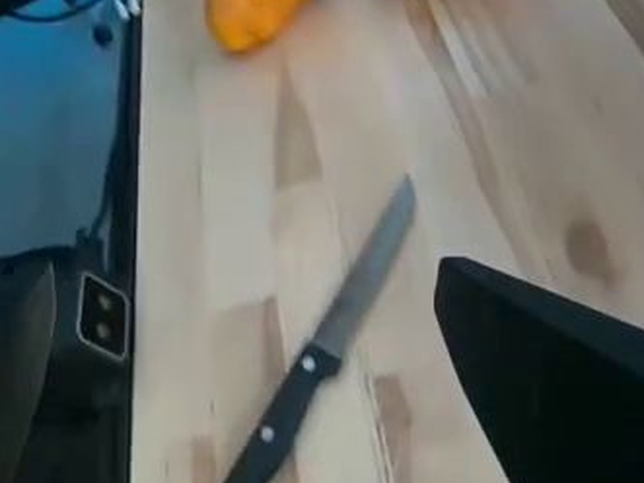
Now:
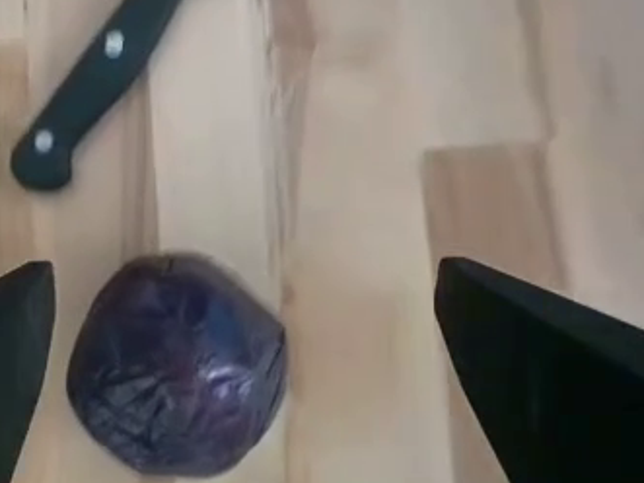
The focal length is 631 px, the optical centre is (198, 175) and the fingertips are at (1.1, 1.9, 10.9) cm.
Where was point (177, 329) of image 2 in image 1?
out of view
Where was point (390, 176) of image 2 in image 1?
out of view
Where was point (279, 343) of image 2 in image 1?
out of view
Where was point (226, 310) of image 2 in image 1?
out of view
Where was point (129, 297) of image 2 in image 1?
out of view
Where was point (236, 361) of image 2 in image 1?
out of view
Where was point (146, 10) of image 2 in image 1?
[287, 408]
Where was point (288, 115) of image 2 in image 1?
[399, 482]
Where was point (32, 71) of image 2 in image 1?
[216, 456]
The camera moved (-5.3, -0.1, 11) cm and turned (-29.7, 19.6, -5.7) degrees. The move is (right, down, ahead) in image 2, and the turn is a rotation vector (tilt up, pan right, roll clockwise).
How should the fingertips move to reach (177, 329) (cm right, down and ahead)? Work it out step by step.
In image 1: out of view, so can't triangulate
Depth by eye ≈ 17.2 cm
Right of the camera = (x − centre x) × depth ÷ focal length = (177 − 198) × 17.2 ÷ 631 = -0.6 cm
Down from the camera = (y − centre y) × depth ÷ focal length = (329 − 175) × 17.2 ÷ 631 = 4.2 cm
From the fingertips = (right, down, depth) − fingertips = (-0.6, 4.2, 17.2) − (1.1, 1.9, 10.9) = (-1.7, 2.3, 6.3) cm
Would closing now pinch that exact spot? no
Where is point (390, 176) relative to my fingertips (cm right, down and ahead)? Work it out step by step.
In image 1: out of view, so can't triangulate
Depth by eye ≈ 20.9 cm
Right of the camera = (x − centre x) × depth ÷ focal length = (390 − 198) × 20.9 ÷ 631 = 6.4 cm
Down from the camera = (y − centre y) × depth ÷ focal length = (176 − 175) × 20.9 ÷ 631 = 0.0 cm
From the fingertips = (right, down, depth) − fingertips = (6.4, 0.0, 20.9) − (1.1, 1.9, 10.9) = (5.3, -1.9, 10.0) cm
Would closing now pinch that exact spot? no
